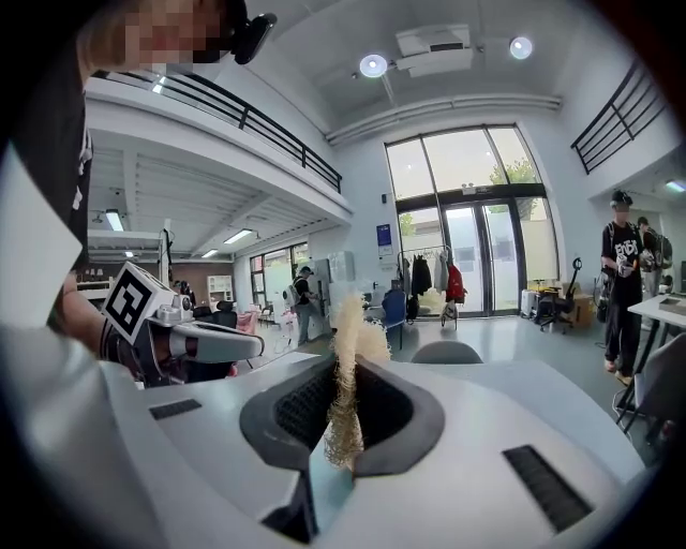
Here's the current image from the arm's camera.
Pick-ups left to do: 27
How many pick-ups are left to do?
27 pick-ups
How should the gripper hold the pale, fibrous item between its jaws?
Gently but firmly, without crushing it.
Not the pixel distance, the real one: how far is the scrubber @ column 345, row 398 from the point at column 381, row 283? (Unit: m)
3.35 metres
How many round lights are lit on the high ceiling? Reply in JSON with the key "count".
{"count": 2}
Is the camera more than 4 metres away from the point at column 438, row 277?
no
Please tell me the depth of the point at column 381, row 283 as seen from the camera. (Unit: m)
3.36 metres
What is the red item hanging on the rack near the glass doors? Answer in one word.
Jacket
